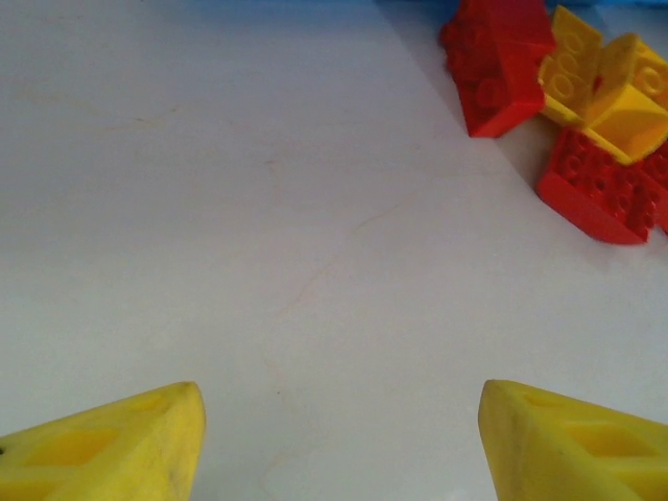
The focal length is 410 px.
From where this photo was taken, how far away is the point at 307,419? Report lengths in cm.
14.8 cm
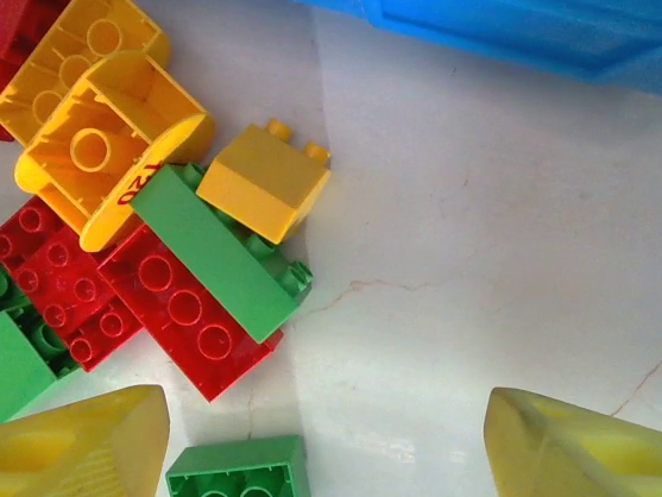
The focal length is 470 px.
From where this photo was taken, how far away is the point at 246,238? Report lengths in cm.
15.4 cm
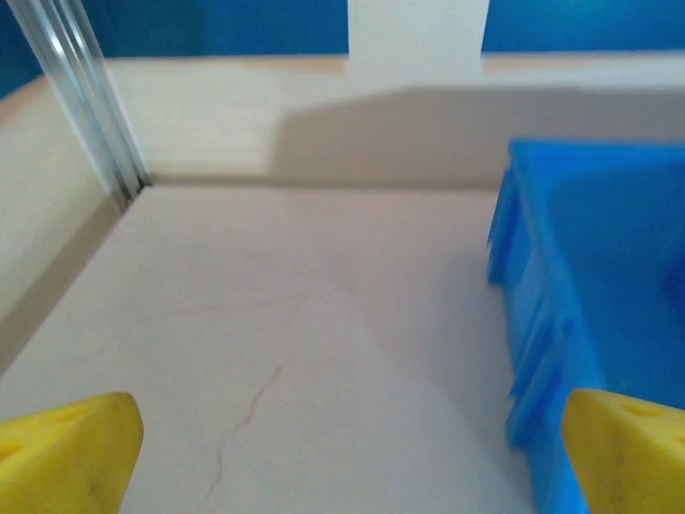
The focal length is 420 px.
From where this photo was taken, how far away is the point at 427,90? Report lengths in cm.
41.2 cm
